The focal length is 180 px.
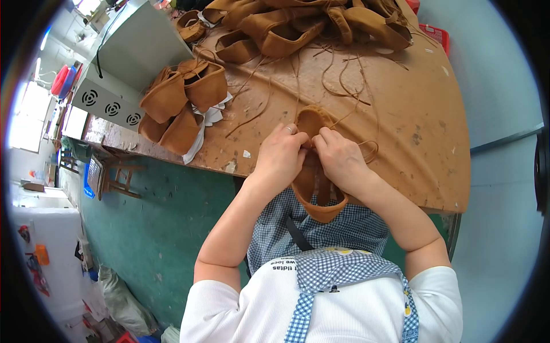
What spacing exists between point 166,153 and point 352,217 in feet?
1.717

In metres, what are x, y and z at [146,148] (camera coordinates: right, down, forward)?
(-0.395, -0.070, 0.414)

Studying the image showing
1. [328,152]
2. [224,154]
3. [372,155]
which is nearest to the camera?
[328,152]

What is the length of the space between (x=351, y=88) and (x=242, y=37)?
324mm

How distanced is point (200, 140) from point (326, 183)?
11.57 inches

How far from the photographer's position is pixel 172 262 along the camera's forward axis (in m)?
1.101

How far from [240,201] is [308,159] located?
0.536ft

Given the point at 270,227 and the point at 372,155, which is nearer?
the point at 372,155

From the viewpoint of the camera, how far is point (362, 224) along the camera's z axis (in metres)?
0.413

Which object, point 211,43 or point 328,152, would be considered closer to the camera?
point 328,152

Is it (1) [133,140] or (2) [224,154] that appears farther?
(1) [133,140]

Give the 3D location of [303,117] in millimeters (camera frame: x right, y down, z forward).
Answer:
(49, -109, 336)

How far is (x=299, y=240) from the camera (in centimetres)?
38.4

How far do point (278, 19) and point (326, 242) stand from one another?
0.549 m

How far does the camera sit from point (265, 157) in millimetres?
281

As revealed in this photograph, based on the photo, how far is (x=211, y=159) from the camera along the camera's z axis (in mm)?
387

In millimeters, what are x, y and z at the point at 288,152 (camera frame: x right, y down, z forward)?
(14, -31, 268)

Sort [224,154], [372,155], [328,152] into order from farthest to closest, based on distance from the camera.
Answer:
[224,154] > [372,155] > [328,152]

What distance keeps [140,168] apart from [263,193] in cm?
151.1

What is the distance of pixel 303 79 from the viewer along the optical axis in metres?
0.374

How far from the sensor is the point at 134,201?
1.180 metres

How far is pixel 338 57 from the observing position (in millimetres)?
369

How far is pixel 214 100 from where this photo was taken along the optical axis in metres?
0.331
